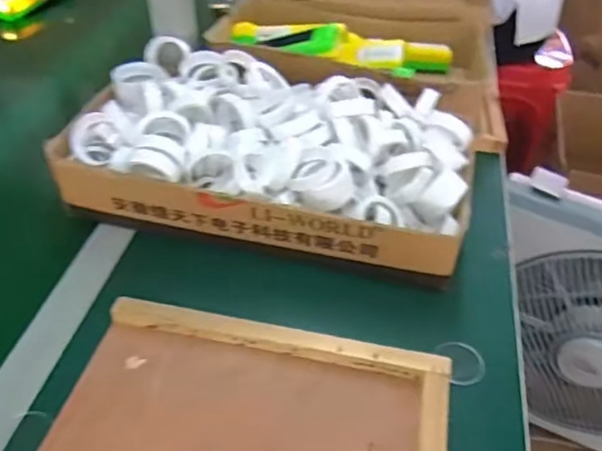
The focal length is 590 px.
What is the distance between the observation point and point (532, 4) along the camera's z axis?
1.365 meters

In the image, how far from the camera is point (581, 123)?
5.170 ft

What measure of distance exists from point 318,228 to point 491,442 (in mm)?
238

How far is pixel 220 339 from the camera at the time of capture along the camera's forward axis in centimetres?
50.8

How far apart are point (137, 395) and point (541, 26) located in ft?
4.337

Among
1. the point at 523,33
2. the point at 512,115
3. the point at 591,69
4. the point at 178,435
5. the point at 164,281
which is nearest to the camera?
the point at 178,435

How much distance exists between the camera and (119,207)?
23.51 inches

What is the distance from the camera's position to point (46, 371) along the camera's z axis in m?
0.496

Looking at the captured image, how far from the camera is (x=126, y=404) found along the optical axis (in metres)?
0.462

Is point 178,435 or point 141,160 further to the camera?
point 141,160

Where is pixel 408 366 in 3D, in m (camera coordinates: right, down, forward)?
(0.089, 0.118, 0.482)

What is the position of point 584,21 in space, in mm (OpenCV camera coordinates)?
(946, -679, 2011)

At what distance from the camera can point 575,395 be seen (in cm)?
81.5

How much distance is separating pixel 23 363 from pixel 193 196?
0.679 feet

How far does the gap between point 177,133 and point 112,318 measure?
19.2cm

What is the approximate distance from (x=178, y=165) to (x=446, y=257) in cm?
26.5

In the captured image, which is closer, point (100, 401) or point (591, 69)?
point (100, 401)

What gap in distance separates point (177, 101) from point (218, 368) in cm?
28.4

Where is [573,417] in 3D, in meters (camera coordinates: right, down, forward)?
(0.403, 0.286, 0.846)

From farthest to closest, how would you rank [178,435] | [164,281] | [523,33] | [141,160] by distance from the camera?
[523,33]
[164,281]
[141,160]
[178,435]

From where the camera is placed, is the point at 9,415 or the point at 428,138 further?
the point at 428,138

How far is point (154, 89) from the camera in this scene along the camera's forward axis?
59.9cm

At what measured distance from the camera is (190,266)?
2.329 ft
